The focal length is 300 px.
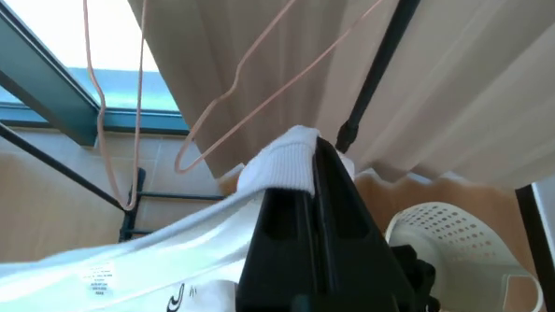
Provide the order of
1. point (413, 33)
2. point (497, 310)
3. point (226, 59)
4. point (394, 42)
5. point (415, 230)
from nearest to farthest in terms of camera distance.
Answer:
point (394, 42) → point (413, 33) → point (226, 59) → point (497, 310) → point (415, 230)

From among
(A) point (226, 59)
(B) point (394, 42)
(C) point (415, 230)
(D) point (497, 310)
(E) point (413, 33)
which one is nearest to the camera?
(B) point (394, 42)

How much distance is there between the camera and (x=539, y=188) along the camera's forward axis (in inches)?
48.47

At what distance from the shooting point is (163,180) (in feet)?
4.368

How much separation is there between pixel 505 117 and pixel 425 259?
67.8cm

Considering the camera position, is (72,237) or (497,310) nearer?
(497,310)

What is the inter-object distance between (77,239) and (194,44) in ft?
3.311

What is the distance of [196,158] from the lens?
1380mm

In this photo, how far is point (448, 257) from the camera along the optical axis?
3.828ft

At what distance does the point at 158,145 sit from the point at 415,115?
110.6 centimetres

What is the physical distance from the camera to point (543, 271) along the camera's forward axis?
1187 millimetres

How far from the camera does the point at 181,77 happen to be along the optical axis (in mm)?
743

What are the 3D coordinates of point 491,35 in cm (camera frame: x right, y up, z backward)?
(38.3, 21.6, -52.6)

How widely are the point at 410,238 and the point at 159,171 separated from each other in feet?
3.639

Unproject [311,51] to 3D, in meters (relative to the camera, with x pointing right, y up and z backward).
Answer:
(0.073, 0.226, -0.649)

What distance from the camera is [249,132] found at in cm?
104.0

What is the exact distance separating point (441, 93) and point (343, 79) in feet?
0.798

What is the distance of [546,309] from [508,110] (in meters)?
0.978

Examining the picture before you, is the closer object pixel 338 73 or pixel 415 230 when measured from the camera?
pixel 338 73

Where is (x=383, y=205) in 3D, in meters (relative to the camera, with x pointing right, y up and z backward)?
(0.464, -0.215, -1.311)

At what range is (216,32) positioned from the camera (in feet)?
2.137

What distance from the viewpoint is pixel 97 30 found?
1.007 m

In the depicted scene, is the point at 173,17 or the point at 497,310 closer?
the point at 173,17
